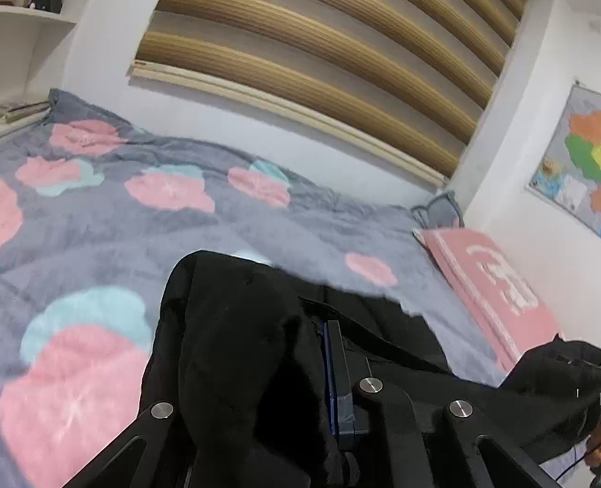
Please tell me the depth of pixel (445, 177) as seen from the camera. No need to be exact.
1.19 m
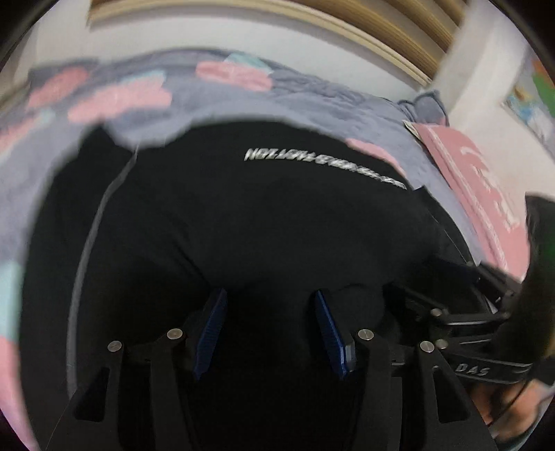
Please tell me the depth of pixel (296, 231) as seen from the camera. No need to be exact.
0.14 m
